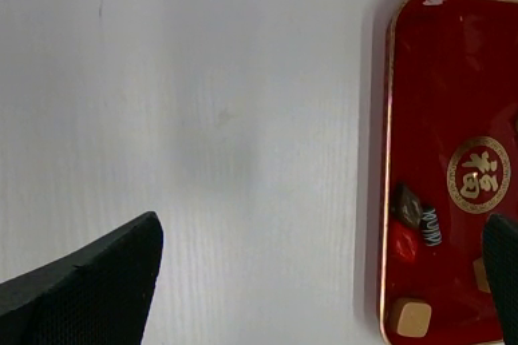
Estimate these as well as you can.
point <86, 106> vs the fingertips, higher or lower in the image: Higher.
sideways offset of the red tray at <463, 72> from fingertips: 95 millimeters right.
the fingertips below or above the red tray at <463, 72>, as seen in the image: Below.
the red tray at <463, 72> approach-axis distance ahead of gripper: 197 millimeters.
